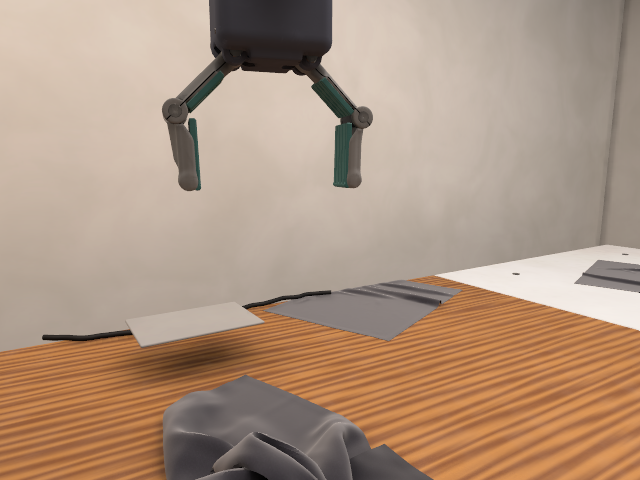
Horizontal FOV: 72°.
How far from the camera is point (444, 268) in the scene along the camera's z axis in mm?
2166

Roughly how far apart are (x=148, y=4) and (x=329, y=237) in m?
0.989

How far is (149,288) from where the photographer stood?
142.2 cm

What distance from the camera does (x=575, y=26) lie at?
2.481 meters

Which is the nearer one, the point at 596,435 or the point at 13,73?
the point at 596,435

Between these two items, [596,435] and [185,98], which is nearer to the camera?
[185,98]

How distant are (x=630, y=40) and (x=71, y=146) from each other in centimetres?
312.9

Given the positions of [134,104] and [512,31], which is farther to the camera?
[512,31]

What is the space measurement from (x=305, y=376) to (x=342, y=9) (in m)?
1.417

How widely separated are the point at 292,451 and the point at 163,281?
109.7cm

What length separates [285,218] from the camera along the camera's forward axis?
165.5 cm

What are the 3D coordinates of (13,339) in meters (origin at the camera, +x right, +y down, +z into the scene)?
(-0.856, 0.278, 1.241)

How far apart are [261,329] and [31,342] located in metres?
0.739

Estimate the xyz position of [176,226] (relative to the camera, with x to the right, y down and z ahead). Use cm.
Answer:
(-46.6, -4.4, 144.2)

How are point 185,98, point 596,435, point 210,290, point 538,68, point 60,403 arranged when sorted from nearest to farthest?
point 185,98 → point 596,435 → point 60,403 → point 210,290 → point 538,68

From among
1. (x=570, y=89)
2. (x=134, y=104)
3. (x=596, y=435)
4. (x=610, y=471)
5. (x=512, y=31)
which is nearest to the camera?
(x=610, y=471)

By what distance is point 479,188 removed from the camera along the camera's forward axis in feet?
7.304

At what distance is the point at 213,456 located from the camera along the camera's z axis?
0.530 meters

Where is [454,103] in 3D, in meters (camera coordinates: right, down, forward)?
(0.621, -0.630, 2.050)

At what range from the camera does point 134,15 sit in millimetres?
1295

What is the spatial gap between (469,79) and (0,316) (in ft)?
6.689

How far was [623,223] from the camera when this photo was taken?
2.830 m

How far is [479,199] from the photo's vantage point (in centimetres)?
223.8
